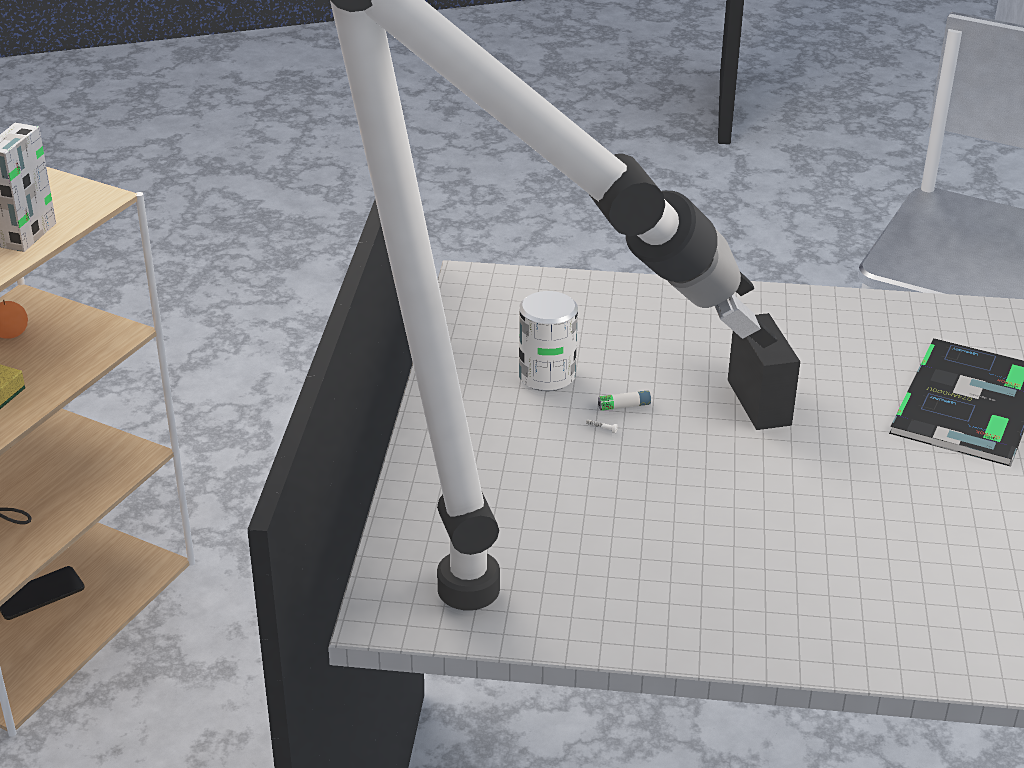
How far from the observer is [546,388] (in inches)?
81.39

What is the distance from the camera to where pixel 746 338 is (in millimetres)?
2003

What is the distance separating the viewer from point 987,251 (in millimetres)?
3245

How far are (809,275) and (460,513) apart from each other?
2.531 m

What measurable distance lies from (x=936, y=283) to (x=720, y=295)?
173.0cm

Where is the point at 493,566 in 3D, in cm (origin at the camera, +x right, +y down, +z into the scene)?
(-2.0, 19.7, 174.9)

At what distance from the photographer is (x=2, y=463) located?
9.703 feet

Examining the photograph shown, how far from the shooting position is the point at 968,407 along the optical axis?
203.3 cm

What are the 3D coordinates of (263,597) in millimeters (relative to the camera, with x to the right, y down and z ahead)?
(-254, 218, 1655)

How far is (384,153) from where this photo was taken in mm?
1414

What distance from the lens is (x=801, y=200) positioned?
4.361 metres

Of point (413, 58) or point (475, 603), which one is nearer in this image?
point (475, 603)

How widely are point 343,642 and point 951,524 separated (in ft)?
2.331

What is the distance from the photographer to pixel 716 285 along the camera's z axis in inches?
59.74

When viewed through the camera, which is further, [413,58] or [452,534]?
[413,58]

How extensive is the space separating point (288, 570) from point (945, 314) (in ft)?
3.358

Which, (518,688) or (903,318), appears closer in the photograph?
(903,318)

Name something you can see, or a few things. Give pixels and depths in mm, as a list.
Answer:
- can (547, 340): 2025 mm
- book (965, 403): 2040 mm
